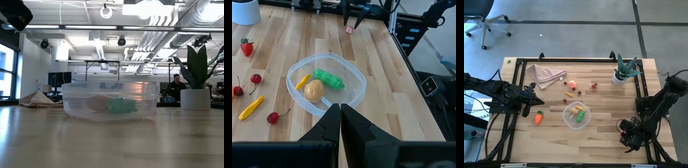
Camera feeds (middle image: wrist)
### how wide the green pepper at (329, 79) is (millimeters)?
31 mm

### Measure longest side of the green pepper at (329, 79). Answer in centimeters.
8.9 cm

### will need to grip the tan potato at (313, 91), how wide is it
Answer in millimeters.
46 mm

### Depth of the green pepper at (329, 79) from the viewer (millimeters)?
388 mm

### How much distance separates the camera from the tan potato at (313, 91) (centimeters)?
34.9 cm

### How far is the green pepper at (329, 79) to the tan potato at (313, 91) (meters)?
0.060 m

